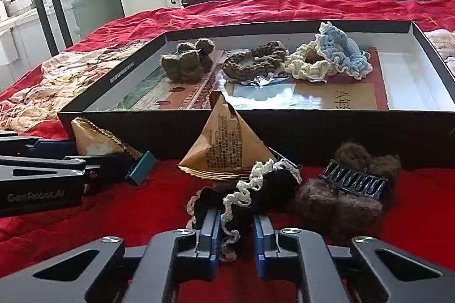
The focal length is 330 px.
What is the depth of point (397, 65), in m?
0.31
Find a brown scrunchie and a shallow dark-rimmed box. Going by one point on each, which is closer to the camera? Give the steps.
Brown scrunchie: pixel (268, 58), depth ≈ 32.5 cm
Shallow dark-rimmed box: pixel (419, 117), depth ≈ 17.2 cm
Comparison: 17.2 < 32.5
Answer: shallow dark-rimmed box
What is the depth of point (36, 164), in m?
0.16
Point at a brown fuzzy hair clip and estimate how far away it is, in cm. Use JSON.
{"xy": [332, 212], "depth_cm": 15.3}
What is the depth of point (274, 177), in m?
0.15
